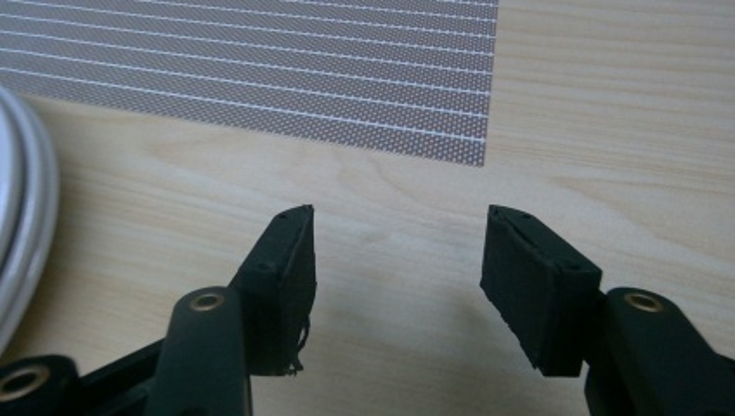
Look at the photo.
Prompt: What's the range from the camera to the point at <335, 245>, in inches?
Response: 5.0

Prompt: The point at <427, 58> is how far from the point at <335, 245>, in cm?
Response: 10.0

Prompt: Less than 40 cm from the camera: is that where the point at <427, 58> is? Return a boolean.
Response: true

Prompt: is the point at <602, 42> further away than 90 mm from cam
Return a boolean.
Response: true

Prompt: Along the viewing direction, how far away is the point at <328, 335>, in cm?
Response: 11.3

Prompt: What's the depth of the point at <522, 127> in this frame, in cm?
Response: 14.9

